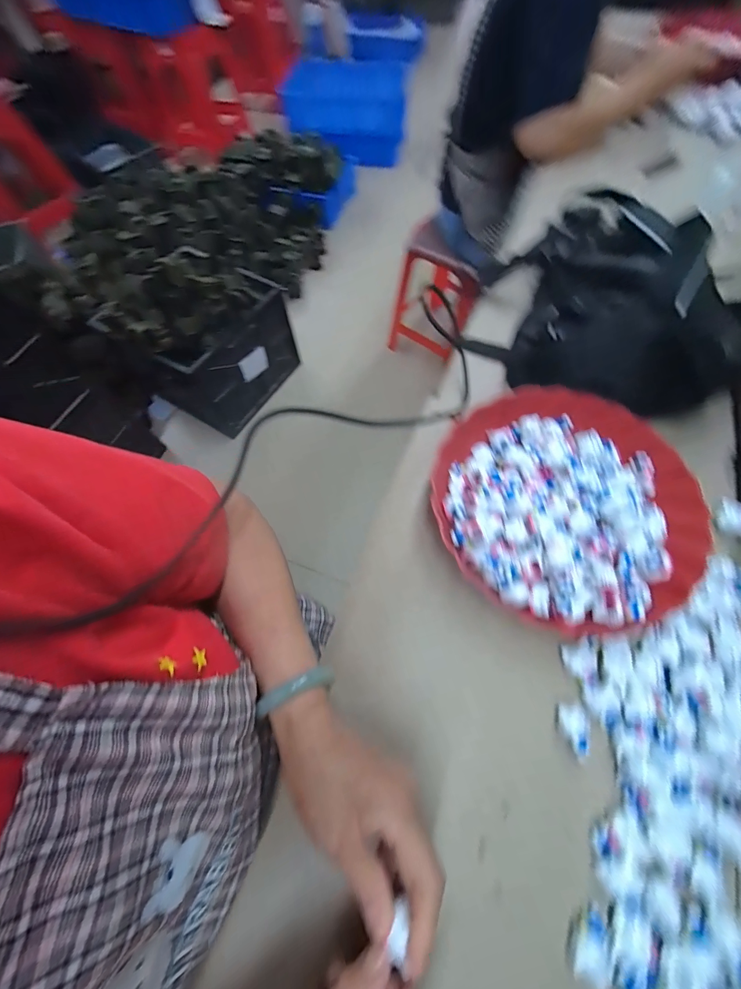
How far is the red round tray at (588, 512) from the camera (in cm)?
34.3
